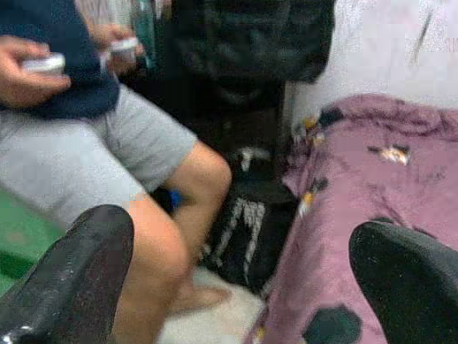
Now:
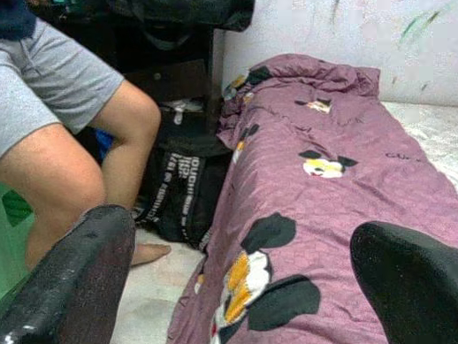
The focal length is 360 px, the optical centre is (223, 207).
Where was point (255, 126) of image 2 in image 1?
[325, 181]
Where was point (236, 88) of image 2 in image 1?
[306, 129]
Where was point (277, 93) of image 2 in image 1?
[349, 138]
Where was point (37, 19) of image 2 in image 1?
[121, 92]
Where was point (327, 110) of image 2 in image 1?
[405, 160]
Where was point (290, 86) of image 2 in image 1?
[364, 128]
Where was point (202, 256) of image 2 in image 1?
[263, 307]
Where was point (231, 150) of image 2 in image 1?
[297, 198]
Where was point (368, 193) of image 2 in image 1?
hidden
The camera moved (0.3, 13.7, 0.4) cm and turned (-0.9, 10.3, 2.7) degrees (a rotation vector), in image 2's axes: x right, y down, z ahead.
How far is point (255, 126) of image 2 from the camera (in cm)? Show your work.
Same point in image 1: (325, 181)
Lens distortion: small
Corrected for the turn = (325, 181) rotated by (0.9, -10.3, -2.7) degrees = (256, 173)
Shift in y = 173 − 126 = 47 px
Pixels from centre = 173 − 207 = -34 px
Depth = (focal length × move down − pixels from centre × move ahead) ÷ shift = (360 × 13.7 − (-34) × 0.4) ÷ 47 = (4932 − (-13.6)) ÷ 47 = 4945.6 ÷ 47 = 105.2 cm
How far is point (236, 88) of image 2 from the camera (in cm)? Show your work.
Same point in image 1: (306, 129)
Lens distortion: small
Corrected for the turn = (306, 129) rotated by (0.9, -10.3, -2.7) degrees = (236, 123)
Shift in y = 123 − 88 = 35 px
Pixels from centre = 123 − 207 = -84 px
Depth = (focal length × move down − pixels from centre × move ahead) ÷ shift = (360 × 13.7 − (-84) × 0.4) ÷ 35 = (4932 − (-33.6)) ÷ 35 = 4965.6 ÷ 35 = 141.9 cm
